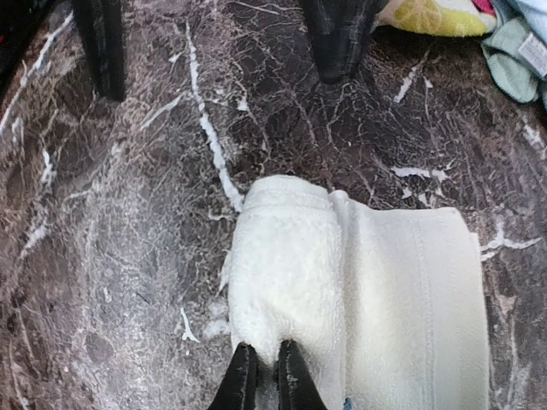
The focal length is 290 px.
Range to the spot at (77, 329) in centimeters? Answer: Its depth is about 12.3 cm.
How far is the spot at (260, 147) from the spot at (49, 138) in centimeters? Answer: They're about 14.9 cm apart.
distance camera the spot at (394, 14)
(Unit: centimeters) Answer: Somewhere near 16.6 cm.
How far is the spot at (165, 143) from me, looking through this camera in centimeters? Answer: Somewhere near 16.1 cm.
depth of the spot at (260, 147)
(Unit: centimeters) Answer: Close to 16.0 cm.
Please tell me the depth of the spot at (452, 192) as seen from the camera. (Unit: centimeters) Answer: It's roughly 15.2 cm from the lens.
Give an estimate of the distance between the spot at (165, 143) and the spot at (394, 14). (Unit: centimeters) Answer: ~18.2 cm
